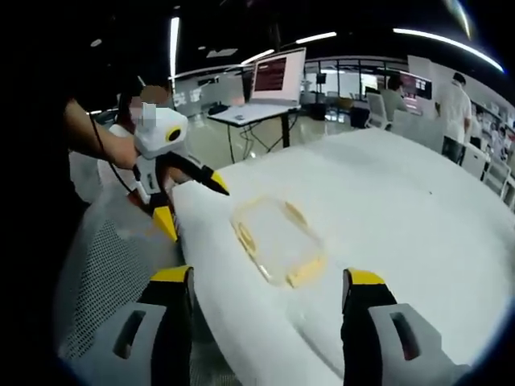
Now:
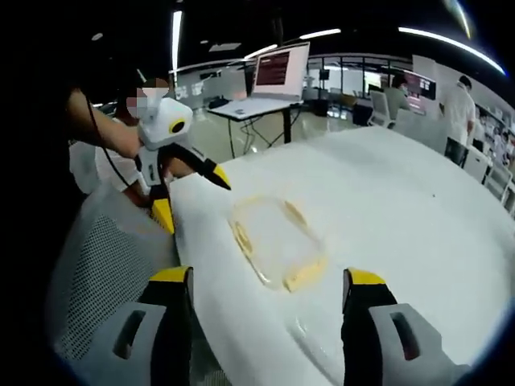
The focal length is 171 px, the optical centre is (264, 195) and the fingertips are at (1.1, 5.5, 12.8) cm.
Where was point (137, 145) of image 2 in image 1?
[134, 155]
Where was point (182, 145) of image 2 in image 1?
[178, 154]
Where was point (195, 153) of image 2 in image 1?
[192, 161]
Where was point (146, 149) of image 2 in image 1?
[144, 158]
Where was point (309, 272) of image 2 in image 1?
[310, 269]
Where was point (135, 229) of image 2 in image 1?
[140, 232]
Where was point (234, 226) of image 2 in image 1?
[237, 227]
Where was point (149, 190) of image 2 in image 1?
[149, 199]
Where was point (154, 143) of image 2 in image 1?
[151, 152]
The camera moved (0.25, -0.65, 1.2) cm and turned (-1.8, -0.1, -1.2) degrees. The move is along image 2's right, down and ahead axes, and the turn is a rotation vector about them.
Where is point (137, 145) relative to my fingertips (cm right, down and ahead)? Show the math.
Same point in image 1: (134, 155)
Lens distortion: too large to triangulate
Estimated depth ~ 19.8 cm
Right of the camera ~ -19.2 cm
Down from the camera ~ -7.6 cm
From the fingertips = (right, down, depth) - fingertips = (-19.2, -7.6, 19.8) - (1.1, 5.5, 12.8) = (-20.3, -13.1, 7.0) cm
Is that point where the fingertips would close? no
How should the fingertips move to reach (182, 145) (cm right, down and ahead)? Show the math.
Same point in image 1: (178, 154)
Lens distortion: too large to triangulate
Estimated depth ~ 25.2 cm
Right of the camera ~ -13.6 cm
Down from the camera ~ -8.3 cm
From the fingertips = (right, down, depth) - fingertips = (-13.6, -8.3, 25.2) - (1.1, 5.5, 12.8) = (-14.7, -13.8, 12.4) cm
Is that point where the fingertips would close? no
